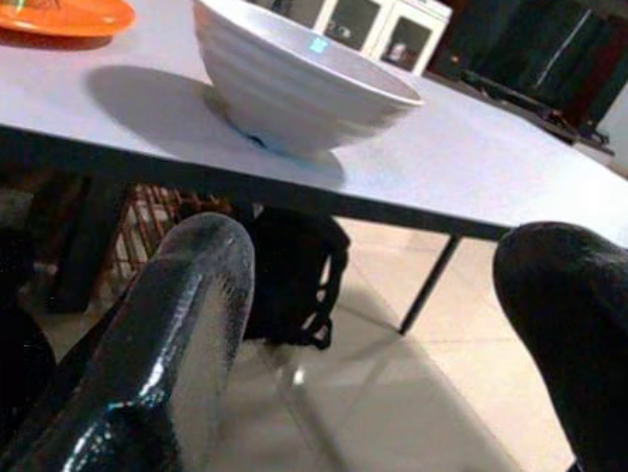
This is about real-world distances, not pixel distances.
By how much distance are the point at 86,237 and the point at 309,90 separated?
985 mm

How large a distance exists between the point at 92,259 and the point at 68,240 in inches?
2.57

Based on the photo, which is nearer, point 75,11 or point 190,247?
point 190,247

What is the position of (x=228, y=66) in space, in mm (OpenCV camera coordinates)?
(-49, -97, 319)

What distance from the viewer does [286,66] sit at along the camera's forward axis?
0.294 meters

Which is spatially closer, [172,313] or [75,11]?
[172,313]

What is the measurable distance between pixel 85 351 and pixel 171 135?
0.807 feet

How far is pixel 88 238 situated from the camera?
1172mm

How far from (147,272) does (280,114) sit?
0.257 m

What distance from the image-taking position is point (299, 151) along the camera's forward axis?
13.73 inches

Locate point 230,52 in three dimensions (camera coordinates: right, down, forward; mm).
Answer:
(-47, -103, 312)

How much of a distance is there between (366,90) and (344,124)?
0.029m

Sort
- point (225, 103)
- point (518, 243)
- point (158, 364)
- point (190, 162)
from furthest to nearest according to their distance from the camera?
1. point (225, 103)
2. point (190, 162)
3. point (518, 243)
4. point (158, 364)

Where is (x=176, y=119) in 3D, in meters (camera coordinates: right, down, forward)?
(-0.079, -0.067, 0.322)

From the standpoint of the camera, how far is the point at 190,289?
0.072 metres

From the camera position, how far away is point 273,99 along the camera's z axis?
315mm

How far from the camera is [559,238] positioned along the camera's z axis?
0.087 m

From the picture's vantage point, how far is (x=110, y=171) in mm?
268

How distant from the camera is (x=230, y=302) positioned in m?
0.086

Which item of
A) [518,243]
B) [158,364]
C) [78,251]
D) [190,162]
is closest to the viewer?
[158,364]

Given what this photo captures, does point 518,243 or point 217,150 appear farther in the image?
point 217,150

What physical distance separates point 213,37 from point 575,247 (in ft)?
0.912

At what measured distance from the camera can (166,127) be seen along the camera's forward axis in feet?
1.004
